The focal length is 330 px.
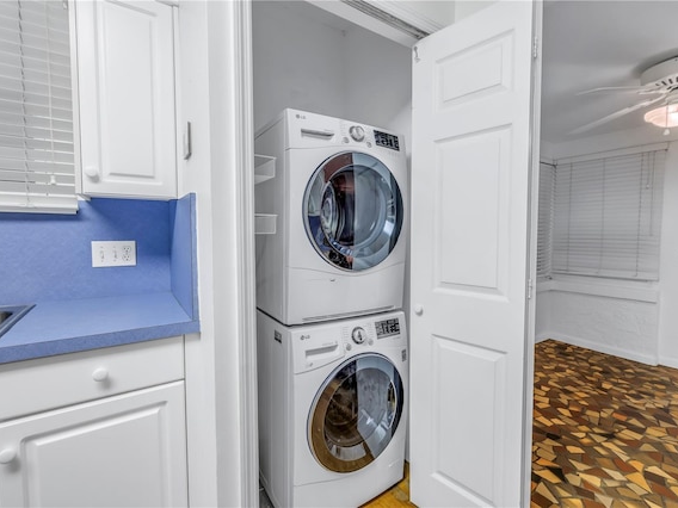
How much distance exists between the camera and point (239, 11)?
91 centimetres

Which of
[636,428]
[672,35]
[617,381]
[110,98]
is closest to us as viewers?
[110,98]

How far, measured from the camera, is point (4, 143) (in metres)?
1.33

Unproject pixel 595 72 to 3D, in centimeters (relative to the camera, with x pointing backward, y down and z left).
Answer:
(-223, -125, -176)

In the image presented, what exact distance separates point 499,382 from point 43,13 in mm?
2357

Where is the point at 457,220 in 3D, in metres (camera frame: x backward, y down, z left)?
(-1.30, -0.14, -0.47)

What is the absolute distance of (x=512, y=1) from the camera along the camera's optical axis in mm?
1101

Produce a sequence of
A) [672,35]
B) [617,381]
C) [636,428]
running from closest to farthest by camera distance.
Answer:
[672,35] < [636,428] < [617,381]

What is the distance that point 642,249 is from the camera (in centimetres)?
319

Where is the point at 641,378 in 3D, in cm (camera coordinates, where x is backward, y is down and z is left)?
(-288, 110, -267)

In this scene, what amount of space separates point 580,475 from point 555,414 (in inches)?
27.3

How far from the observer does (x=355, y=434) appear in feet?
4.90

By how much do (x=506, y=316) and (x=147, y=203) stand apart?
1.67 m

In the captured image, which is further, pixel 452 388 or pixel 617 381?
pixel 617 381

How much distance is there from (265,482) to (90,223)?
4.78 ft

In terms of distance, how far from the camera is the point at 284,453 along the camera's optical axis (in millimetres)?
1343

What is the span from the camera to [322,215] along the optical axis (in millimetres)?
1426

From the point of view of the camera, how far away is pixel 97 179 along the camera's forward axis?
127 centimetres

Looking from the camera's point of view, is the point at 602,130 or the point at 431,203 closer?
the point at 431,203

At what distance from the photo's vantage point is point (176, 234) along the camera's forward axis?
144 cm

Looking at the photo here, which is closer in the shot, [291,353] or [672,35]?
[291,353]

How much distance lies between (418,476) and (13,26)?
2.56 m

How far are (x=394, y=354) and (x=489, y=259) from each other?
0.66 m
